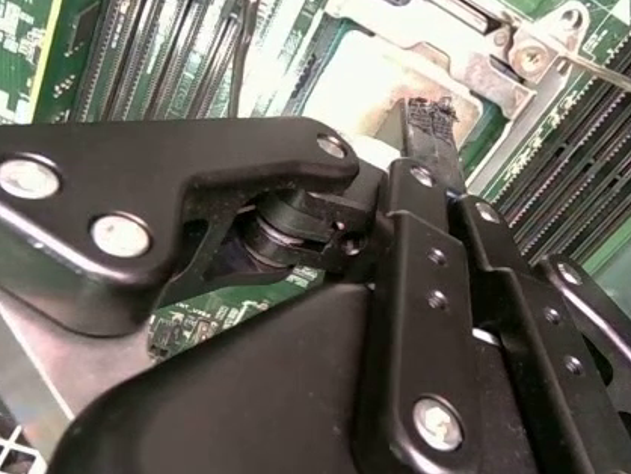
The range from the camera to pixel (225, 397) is 6.7 cm.
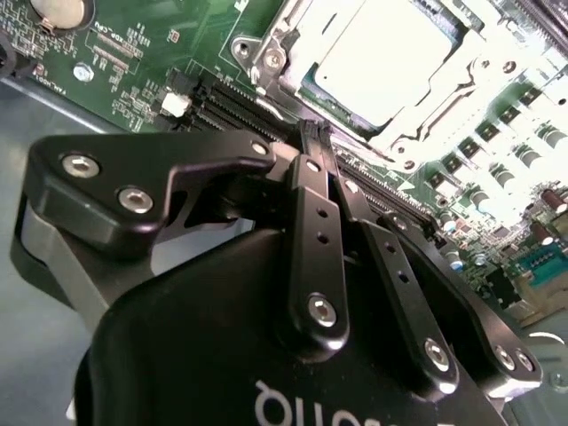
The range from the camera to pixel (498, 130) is 15.6 cm.
